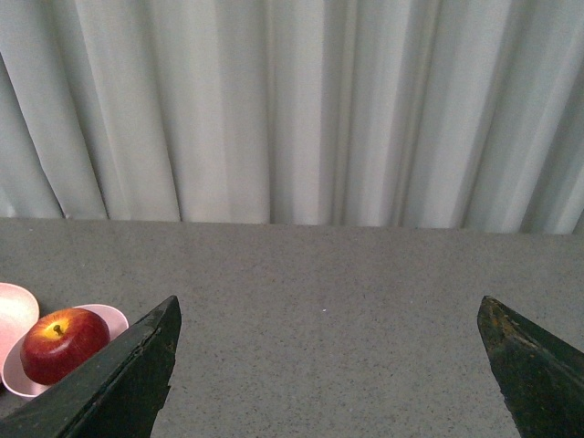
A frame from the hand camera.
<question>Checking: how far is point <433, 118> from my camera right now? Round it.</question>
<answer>The distance between the lens and point <433, 118> is 0.63 metres.</answer>
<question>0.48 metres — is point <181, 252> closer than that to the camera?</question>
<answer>No</answer>
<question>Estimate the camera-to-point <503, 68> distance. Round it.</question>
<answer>The camera is separated from point <503, 68> by 0.57 metres.</answer>
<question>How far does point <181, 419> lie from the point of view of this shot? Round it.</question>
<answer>From the lens, point <181, 419> is about 0.37 metres away.</answer>
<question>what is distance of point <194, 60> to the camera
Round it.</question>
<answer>Measured from the camera, point <194, 60> is 0.55 metres away.</answer>
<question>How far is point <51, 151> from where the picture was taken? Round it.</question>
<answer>Point <51, 151> has a depth from the camera of 0.61 metres.</answer>
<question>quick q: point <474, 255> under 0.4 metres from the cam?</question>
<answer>No</answer>
